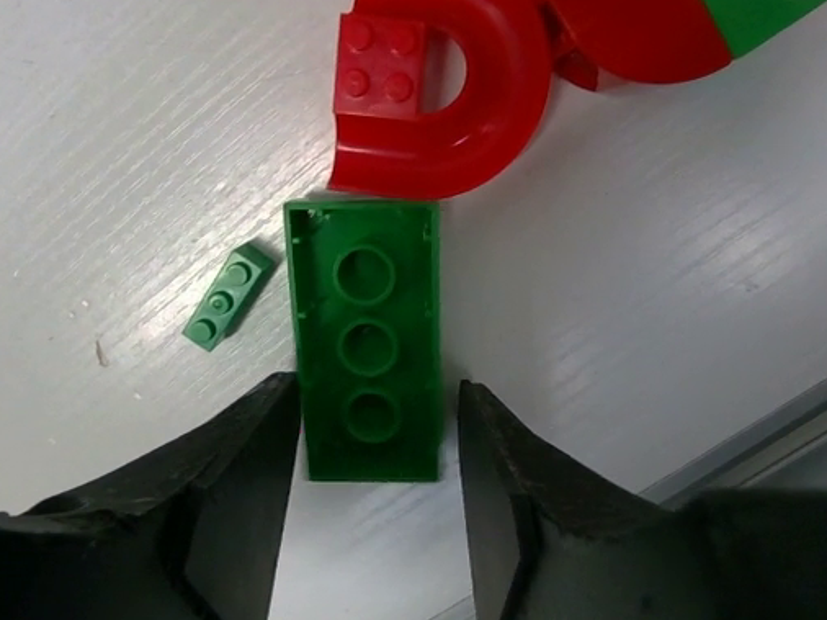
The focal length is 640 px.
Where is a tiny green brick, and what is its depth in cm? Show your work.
Pixel: (227, 300)
Edge pixels: (200, 344), (259, 250)
Apparent size = √((259 - 200)² + (344 - 250)²) = 111 px
Actual size ≈ 2.5 cm
Depth = focal length × actual size / apparent size = 640 × 2.5 / 111 = 14.4 cm
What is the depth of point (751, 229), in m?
0.137
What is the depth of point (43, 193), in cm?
14.7
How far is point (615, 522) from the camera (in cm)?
6.9
